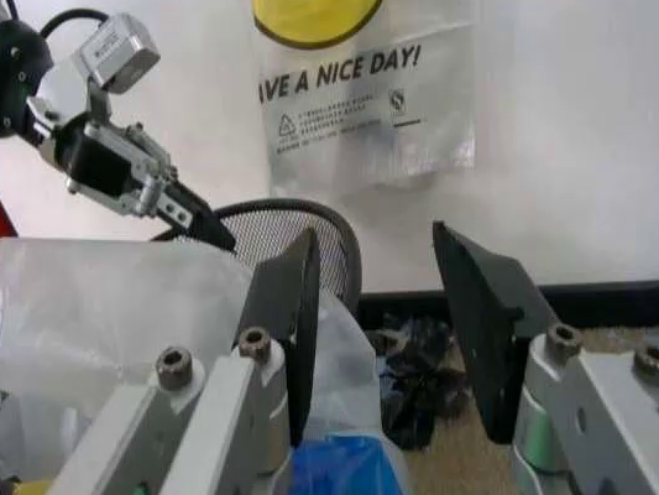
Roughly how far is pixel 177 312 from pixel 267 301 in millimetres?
87

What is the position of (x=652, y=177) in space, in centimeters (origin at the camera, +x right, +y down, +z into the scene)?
(35.2, -5.7, 42.6)

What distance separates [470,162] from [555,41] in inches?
4.86

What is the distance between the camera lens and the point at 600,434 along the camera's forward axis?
0.228 ft

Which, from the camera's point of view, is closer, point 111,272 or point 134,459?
point 134,459

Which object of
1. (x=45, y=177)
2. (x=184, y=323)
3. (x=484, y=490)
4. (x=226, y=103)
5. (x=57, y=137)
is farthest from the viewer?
(x=45, y=177)

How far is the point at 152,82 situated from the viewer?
0.582 metres

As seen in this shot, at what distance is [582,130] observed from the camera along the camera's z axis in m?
0.431

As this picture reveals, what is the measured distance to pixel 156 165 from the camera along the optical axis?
12.01 inches

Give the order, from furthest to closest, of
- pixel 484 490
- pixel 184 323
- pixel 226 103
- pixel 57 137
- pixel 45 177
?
pixel 45 177, pixel 226 103, pixel 484 490, pixel 57 137, pixel 184 323

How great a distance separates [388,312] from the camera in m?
0.601

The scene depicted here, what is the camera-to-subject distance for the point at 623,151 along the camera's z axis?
0.426 meters

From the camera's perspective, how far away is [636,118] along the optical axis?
410 millimetres

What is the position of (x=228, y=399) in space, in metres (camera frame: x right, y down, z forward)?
(-0.019, 0.021, 0.074)

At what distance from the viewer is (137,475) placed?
0.072 meters

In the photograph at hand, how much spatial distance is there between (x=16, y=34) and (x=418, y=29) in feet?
1.149

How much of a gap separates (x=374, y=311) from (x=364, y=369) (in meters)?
0.441

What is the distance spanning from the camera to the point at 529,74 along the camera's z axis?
0.427 m

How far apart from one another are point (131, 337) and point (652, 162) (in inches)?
20.01

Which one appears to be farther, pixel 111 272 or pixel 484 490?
pixel 484 490

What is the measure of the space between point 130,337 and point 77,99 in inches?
7.49

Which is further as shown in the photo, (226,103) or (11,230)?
(11,230)

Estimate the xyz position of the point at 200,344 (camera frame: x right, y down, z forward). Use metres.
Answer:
(-0.054, 0.031, 0.169)
